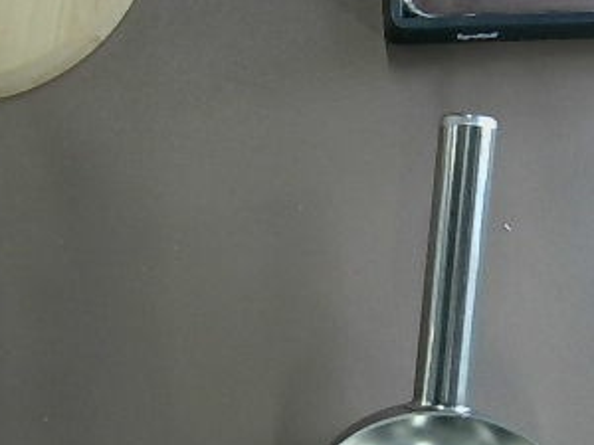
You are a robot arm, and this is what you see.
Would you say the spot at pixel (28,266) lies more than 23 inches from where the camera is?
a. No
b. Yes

a

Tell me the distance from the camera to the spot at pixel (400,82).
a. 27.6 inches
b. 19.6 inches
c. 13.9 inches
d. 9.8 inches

c

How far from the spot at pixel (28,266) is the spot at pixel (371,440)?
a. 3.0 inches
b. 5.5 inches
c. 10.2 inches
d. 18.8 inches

b

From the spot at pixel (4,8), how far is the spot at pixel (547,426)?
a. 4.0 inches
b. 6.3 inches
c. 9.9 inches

c

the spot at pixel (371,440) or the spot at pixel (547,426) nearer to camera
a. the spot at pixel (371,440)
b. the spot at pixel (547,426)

a

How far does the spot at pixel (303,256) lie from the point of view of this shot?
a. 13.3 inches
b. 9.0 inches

a

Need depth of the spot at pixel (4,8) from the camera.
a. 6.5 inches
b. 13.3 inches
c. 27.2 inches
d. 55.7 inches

b

